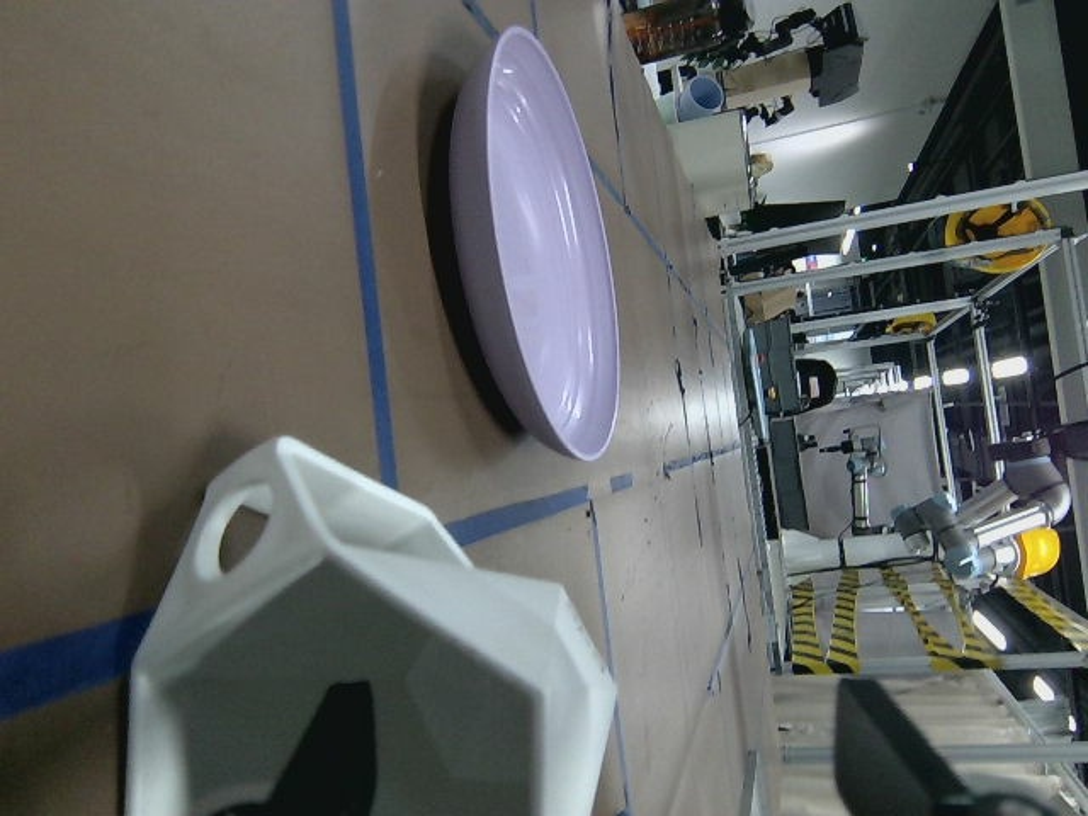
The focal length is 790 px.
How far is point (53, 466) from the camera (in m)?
0.132
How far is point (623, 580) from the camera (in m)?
0.519
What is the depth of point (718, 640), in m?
0.956
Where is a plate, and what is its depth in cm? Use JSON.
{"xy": [531, 242], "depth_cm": 39.9}
